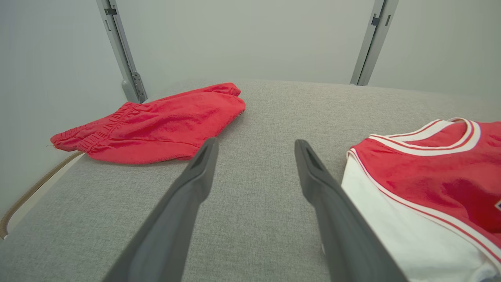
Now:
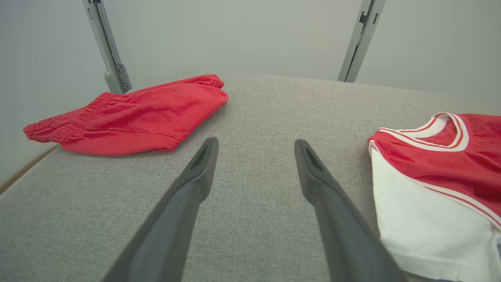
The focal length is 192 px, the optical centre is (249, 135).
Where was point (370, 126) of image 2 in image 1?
[389, 131]
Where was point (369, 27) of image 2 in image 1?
[382, 29]
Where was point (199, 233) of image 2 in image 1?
[226, 241]
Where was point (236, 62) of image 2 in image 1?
[247, 68]
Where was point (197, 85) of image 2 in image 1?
[215, 94]
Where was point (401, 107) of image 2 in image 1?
[420, 110]
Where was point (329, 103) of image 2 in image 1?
[346, 109]
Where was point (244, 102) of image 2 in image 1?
[260, 108]
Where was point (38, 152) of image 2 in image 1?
[57, 161]
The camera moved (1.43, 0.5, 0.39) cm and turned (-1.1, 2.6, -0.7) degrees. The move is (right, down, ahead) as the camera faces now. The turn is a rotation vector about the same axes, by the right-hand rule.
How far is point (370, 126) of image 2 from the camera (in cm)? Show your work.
Match in image 1: (389, 131)
Lens distortion: small
With the camera's turn undone = (389, 131) rotated by (1.1, -2.6, 0.7) degrees = (376, 129)
Disparity in x = 376 − 370 = 6 px, too small to triangulate
Depth ≈ 29.6 cm
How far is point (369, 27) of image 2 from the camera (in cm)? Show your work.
Match in image 1: (382, 29)
Lens distortion: small
With the camera's turn undone = (382, 29) rotated by (1.1, -2.6, 0.7) degrees = (372, 29)
Disparity in x = 372 − 369 = 3 px, too small to triangulate
Depth ≈ 68.8 cm
